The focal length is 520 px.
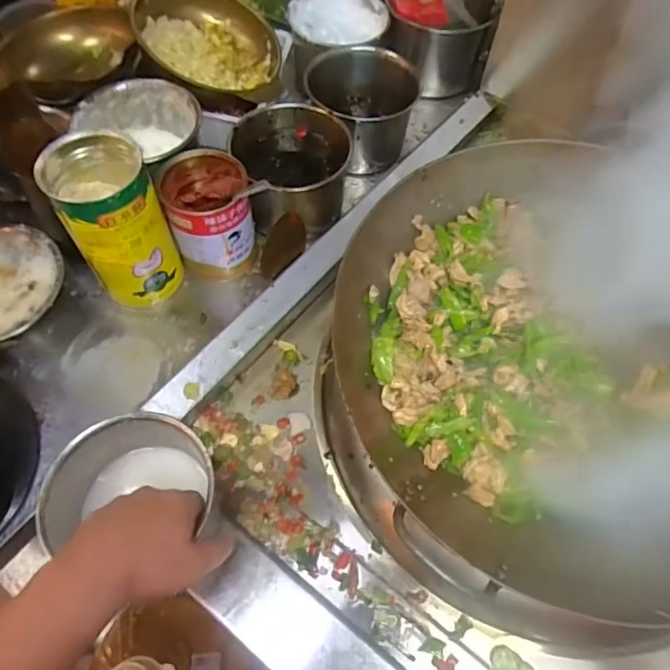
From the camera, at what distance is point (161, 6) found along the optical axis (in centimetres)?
72.9

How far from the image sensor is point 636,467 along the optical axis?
0.504 metres

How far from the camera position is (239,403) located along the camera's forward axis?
0.629 m

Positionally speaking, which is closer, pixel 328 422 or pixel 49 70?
pixel 328 422

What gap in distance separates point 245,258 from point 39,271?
0.252 metres

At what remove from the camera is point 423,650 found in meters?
0.511

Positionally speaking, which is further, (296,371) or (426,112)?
(426,112)

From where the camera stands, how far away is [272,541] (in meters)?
0.550

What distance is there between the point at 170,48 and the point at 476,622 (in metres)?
0.792

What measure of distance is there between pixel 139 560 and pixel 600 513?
41.8 centimetres

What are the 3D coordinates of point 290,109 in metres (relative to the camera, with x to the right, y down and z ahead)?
(-0.057, -0.287, 0.670)

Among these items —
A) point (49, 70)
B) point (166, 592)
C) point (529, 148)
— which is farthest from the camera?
point (49, 70)

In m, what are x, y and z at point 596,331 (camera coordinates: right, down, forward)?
(0.282, -0.004, 0.562)

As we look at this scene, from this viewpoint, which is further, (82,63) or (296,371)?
(82,63)

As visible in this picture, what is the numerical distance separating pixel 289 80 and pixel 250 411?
1.787 feet

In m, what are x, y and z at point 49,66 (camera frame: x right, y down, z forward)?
(-0.401, -0.376, 0.740)

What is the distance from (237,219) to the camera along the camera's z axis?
0.590 m

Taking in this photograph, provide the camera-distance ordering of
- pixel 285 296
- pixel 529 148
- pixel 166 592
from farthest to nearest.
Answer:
pixel 285 296, pixel 529 148, pixel 166 592

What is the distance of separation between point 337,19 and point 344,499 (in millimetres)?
679

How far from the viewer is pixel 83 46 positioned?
2.502ft

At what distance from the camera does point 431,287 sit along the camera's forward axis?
580 millimetres

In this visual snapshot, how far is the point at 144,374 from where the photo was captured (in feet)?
1.995

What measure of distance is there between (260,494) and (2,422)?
0.944 feet
